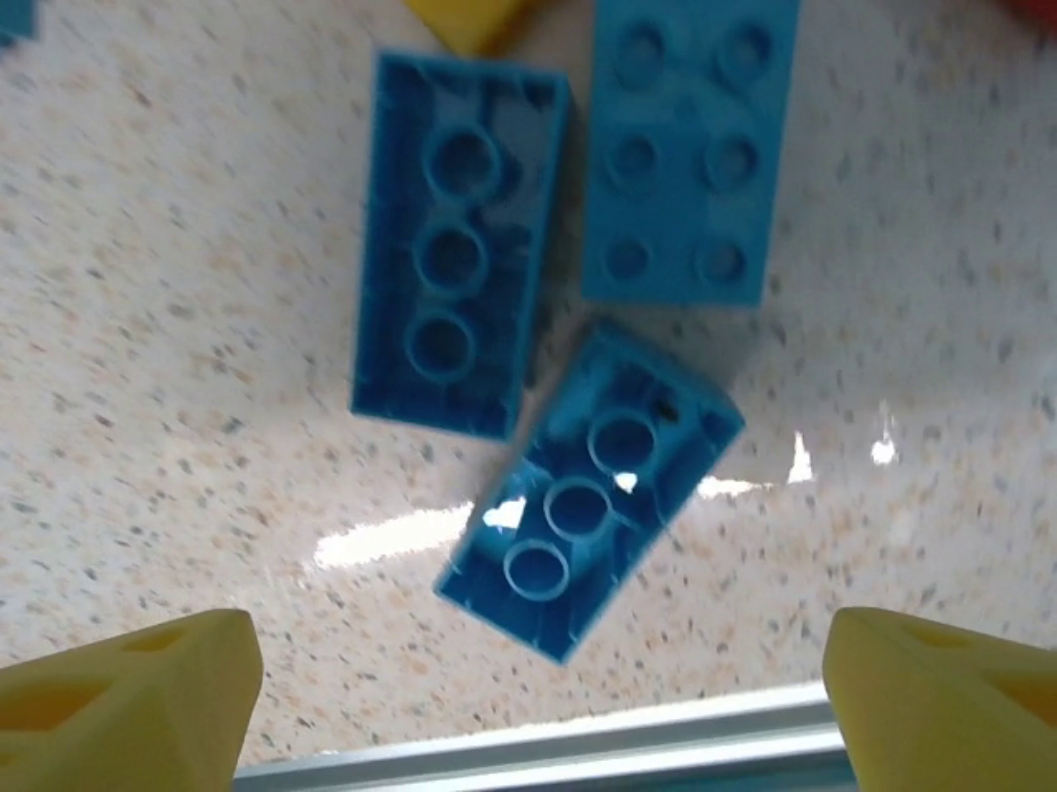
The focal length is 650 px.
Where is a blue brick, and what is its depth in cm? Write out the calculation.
Pixel: (633, 429)
Endpoints: (501, 629), (676, 365)
Size in pixels = √((676 − 501)² + (629 − 365)²) = 317 px
True size ≈ 6.6 cm
Depth = focal length × true size / size in pixels = 650 × 6.6 / 317 = 13.5 cm
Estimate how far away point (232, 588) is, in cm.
16.7
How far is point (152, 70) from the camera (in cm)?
13.2
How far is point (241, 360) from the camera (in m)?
0.149
